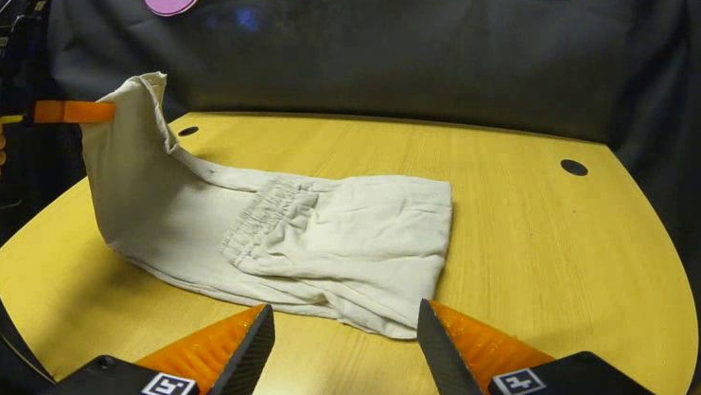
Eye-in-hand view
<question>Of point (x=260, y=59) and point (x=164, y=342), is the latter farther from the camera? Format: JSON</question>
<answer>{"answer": false}</answer>
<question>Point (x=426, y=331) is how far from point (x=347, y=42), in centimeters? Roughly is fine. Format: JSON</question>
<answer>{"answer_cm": 59}</answer>
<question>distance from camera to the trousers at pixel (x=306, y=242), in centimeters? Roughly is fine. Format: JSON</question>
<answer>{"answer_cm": 33}</answer>
